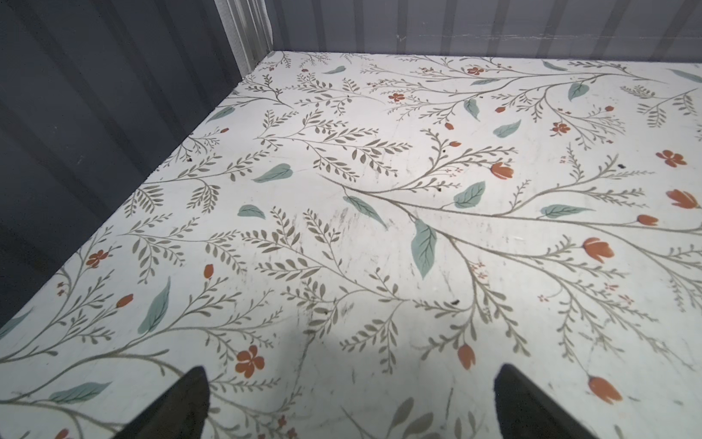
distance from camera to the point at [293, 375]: 14.2 centimeters
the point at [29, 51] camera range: 20.6 centimeters
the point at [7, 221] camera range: 20.5 centimeters
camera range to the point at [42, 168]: 22.0 centimeters
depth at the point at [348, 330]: 15.3 centimeters
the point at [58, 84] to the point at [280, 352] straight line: 26.2 centimeters
